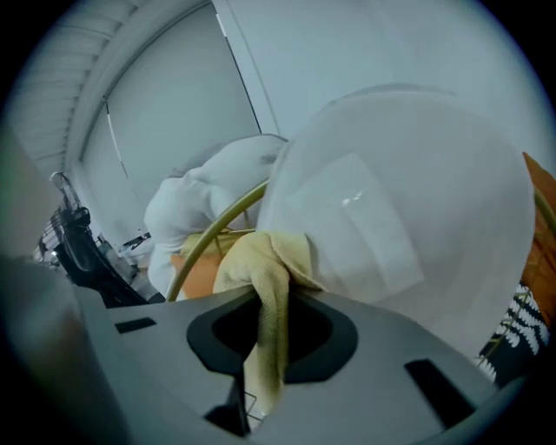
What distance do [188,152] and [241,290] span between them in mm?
1293

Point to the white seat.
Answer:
(400, 199)

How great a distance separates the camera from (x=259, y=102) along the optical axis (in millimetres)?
626

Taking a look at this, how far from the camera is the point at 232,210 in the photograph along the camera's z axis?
4.95 inches

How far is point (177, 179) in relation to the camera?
0.300 metres

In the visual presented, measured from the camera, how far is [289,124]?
2.259ft

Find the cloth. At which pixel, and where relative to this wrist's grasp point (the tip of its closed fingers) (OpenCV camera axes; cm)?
(261, 265), offset (-0.6, -2.0, -1.6)

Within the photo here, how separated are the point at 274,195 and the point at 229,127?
3.495 feet

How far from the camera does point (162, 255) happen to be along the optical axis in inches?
13.83

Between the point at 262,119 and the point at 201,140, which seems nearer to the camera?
the point at 262,119

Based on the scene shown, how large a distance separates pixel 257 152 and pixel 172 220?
11.68 inches

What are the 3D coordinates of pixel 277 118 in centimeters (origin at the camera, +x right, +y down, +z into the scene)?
(-1.0, -60.4, 67.5)

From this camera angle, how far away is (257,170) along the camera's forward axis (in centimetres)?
23.2

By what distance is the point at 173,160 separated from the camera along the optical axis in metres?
0.954

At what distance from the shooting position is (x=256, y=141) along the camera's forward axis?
23.0 cm

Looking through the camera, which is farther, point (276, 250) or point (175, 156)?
point (175, 156)

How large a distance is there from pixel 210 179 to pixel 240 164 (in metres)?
0.081

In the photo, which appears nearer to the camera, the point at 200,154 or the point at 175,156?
the point at 200,154

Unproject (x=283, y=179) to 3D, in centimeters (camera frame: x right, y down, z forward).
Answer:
(0.4, -3.5, 11.1)
